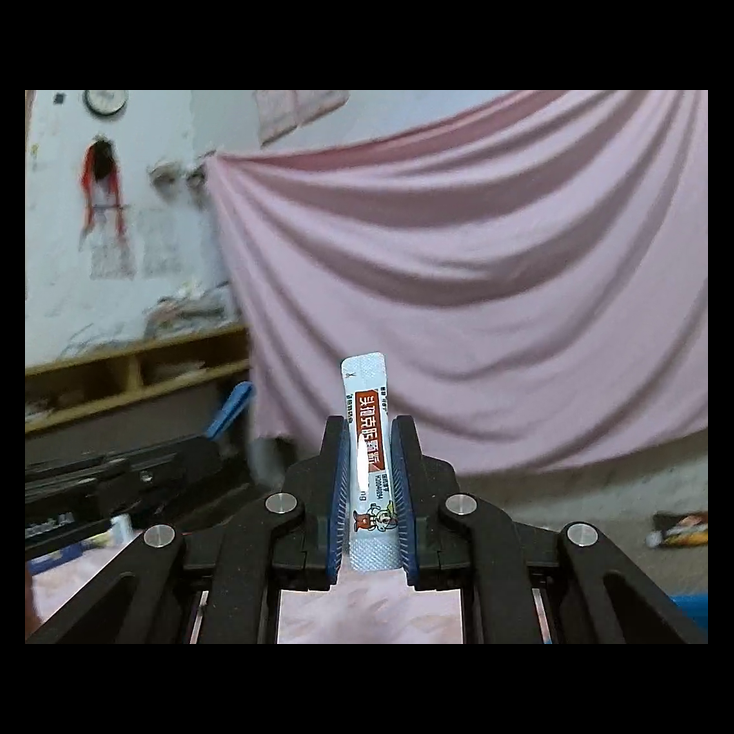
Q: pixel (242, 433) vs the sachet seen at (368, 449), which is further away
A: pixel (242, 433)
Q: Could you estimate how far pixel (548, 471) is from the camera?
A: 101.0 cm
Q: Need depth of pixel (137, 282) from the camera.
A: 128.4 cm
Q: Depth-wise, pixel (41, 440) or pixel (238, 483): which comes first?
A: pixel (41, 440)
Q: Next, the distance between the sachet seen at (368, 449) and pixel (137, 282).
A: 148.2 cm
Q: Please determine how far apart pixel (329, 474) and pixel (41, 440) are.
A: 134.0 cm
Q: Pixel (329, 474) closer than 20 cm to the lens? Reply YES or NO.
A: YES
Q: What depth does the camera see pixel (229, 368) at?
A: 128.8 cm
